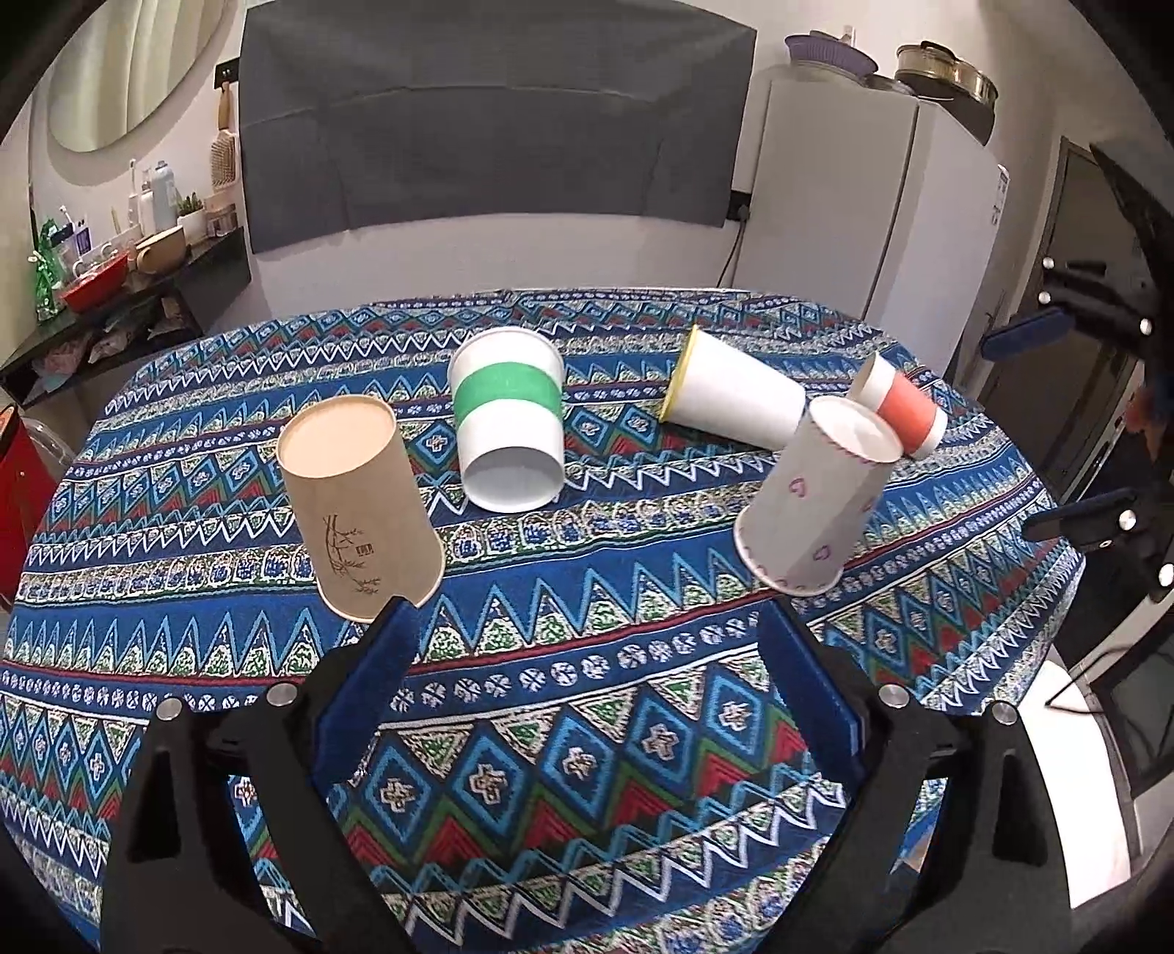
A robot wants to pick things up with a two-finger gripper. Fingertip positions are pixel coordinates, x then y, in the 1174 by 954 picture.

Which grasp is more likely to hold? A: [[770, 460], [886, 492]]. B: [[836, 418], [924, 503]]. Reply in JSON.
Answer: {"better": "A", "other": "misses"}

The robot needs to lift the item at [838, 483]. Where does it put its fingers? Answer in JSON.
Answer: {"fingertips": [[779, 429], [889, 529]]}

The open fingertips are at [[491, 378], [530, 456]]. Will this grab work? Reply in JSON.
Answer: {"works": false, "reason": "too_narrow"}

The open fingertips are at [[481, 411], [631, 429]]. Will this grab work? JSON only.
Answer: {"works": false, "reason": "finger_hits_object"}

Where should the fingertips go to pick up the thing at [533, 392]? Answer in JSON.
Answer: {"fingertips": [[435, 419], [578, 416]]}

